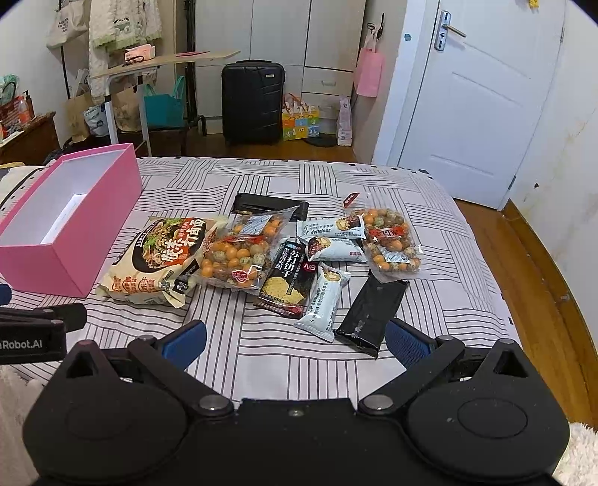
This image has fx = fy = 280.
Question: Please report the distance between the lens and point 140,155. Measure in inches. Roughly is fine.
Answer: That's 50 inches.

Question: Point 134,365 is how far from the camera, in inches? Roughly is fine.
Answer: About 3 inches from the camera.

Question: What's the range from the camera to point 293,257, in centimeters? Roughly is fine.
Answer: 39 centimeters or so.

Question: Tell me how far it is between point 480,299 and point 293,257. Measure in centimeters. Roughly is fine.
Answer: They're about 32 centimeters apart.

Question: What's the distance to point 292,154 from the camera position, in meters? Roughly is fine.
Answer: Somewhere near 1.65 meters.

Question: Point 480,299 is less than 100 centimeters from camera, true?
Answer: yes

